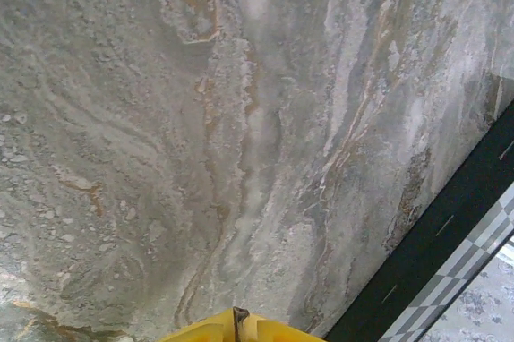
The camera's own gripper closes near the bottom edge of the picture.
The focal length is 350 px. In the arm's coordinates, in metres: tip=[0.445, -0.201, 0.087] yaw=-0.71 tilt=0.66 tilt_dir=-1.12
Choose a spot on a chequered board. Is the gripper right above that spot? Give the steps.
Chequered board: at (494, 227)
Going straight down, the gripper lands at: (134, 207)
Offset right in the image ≈ 0.325 m
Offset up in the image ≈ -0.149 m
Image right, in the arm's axes = (cos(yaw), sin(yaw)) = (cos(-0.71), sin(-0.71)) = (0.758, -0.652)
Image up, in the arm's axes = (-sin(yaw), cos(yaw)) = (0.652, 0.758)
Move = offset right × image right + offset up × image up = 0.325 × (0.758, -0.652) + (-0.149) × (0.652, 0.758) = (0.149, -0.325) m
Target = tip + move = (0.445, -0.201) + (0.149, -0.325) = (0.594, -0.526) m
Distance to move = √(0.149² + (-0.325)²) = 0.358 m
Lined up (within 0.02 m)? 0.358 ≥ 0.02, so no
